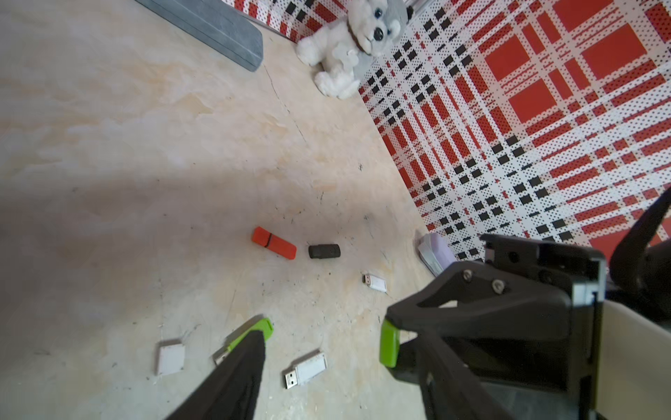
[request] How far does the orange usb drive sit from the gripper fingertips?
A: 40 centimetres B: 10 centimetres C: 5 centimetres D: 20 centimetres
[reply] D
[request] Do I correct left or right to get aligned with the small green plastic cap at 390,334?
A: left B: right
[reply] B
